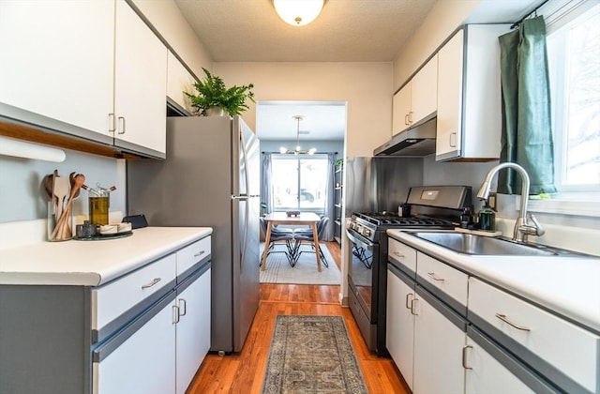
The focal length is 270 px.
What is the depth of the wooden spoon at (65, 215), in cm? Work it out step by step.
Edge pixels: (80, 173), (58, 241)
Physical size across the line of sight: about 33.3 cm
Size in the image = sqrt((80 - 58)^2 + (241 - 173)^2) = 71 px
Depth = focal length * physical size / size in the image = 270 * 33.3 / 71 = 126.6 cm
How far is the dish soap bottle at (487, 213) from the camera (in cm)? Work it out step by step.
Edge pixels: (486, 200), (486, 230)
Physical size across the line of sight: about 18.6 cm
Size in the image = 230 - 200 = 30 px
Depth = focal length * physical size / size in the image = 270 * 18.6 / 30 = 167.4 cm
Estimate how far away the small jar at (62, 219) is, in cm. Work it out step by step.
Edge pixels: (72, 199), (53, 241)
Physical size across the line of sight: about 21.4 cm
Size in the image = sqrt((72 - 53)^2 + (241 - 199)^2) = 46 px
Depth = focal length * physical size / size in the image = 270 * 21.4 / 46 = 125.6 cm
